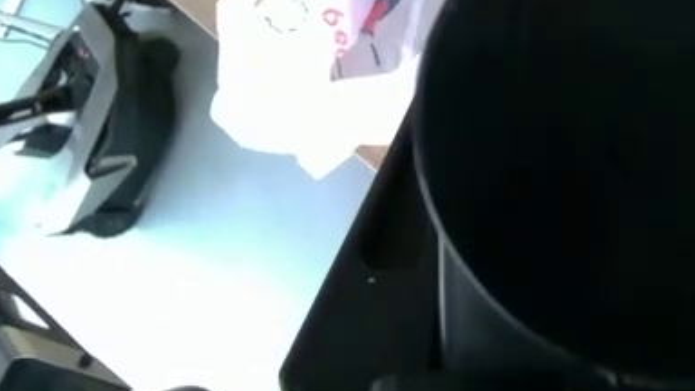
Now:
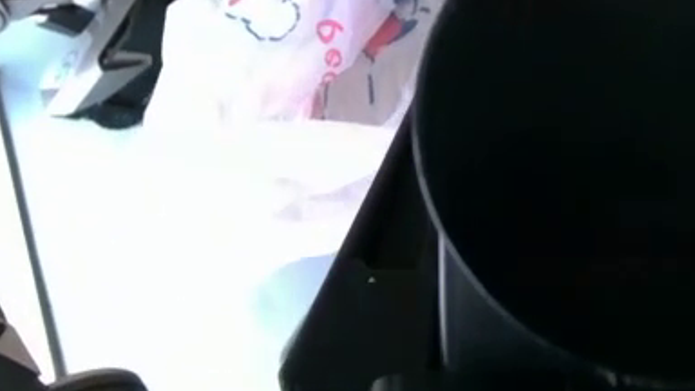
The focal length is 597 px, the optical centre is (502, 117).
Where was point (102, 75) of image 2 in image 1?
[90, 184]
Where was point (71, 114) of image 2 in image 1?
[66, 230]
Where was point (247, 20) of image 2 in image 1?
[268, 18]
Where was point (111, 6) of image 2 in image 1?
[87, 117]
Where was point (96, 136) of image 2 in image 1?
[95, 245]
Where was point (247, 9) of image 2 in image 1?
[266, 10]
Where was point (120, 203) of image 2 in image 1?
[129, 307]
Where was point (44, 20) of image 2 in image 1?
[21, 147]
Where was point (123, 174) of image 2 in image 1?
[128, 278]
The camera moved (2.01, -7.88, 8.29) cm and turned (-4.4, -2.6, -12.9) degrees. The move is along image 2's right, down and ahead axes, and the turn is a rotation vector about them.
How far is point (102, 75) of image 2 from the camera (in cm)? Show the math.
Match in image 1: (90, 184)
Lens distortion: small
With the camera's turn undone = (90, 184) rotated by (4.4, 2.6, 12.9) degrees = (129, 49)
Disparity in x = 129 - 102 = 27 px
Pixels from centre = 129 - 502 = -373 px
Depth = (focal length × move right - pixels from centre × move ahead) / disparity = (597 × 2.01 - (-373) × 8.29) / 27 = (1199.97 - (-3092.17)) / 27 = 4292.14 / 27 = 159.0 cm
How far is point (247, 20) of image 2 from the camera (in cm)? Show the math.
Match in image 1: (268, 18)
Lens distortion: small
With the camera's turn undone = (268, 18) rotated by (4.4, 2.6, 12.9) degrees = (327, -75)
Disparity in y = -75 - 20 = -95 px
Pixels from centre = -75 - 117 = -192 px
Depth = (focal length × move down - pixels from centre × move ahead) / disparity = (597 × (-7.88) - (-192) × 8.29) / (-95) = (-4704.36 - (-1591.68)) / (-95) = -3112.68 / (-95) = 32.8 cm
